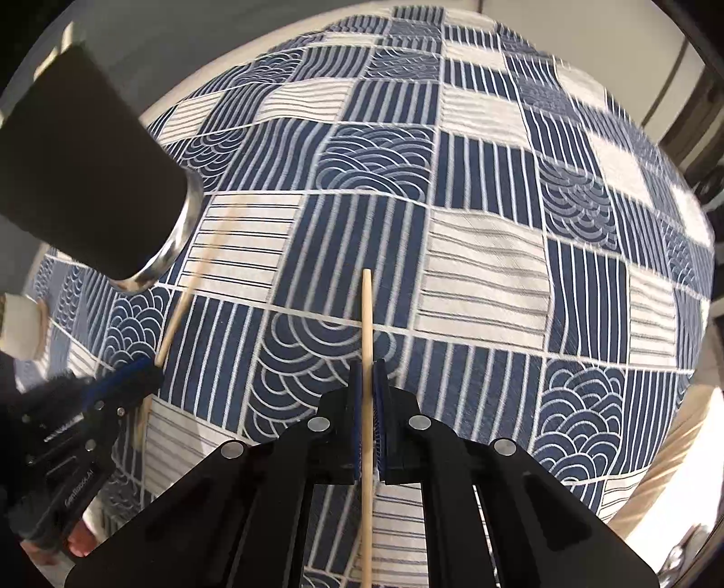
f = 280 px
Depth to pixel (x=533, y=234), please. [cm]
Roughly 14 centimeters.

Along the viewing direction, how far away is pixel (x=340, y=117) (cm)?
18 centimeters, roughly.

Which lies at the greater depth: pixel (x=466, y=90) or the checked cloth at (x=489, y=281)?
My answer is pixel (x=466, y=90).

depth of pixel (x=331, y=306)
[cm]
Maybe 14 centimeters.

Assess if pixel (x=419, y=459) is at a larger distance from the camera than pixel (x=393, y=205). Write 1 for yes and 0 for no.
0

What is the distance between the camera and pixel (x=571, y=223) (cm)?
It's 14 centimeters away.

